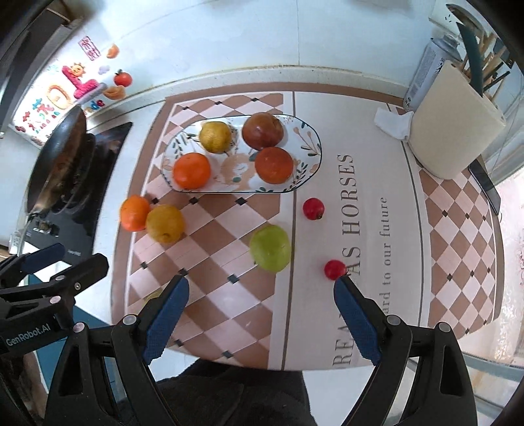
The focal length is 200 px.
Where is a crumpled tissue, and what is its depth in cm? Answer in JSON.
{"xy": [393, 123], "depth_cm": 31.7}
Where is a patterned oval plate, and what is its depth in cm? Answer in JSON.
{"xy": [308, 131], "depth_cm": 31.3}
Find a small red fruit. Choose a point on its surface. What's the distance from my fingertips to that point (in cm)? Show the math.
Where the fingertips would meet: at (262, 278), depth ≈ 12.9 cm
Small red fruit: at (335, 269), depth ≈ 25.4 cm
Forward = object depth − fingertip depth = 25.4 − 12.9 = 12.5 cm
Right of the fingertips ≈ 9.9 cm
Down from the fingertips ≈ 2.7 cm
Total distance = √(forward² + right² + down²) = √(12.5² + 9.9² + 2.7²) = 16.2 cm
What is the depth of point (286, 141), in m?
0.331
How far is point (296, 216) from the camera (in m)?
0.302
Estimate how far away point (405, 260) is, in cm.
26.0
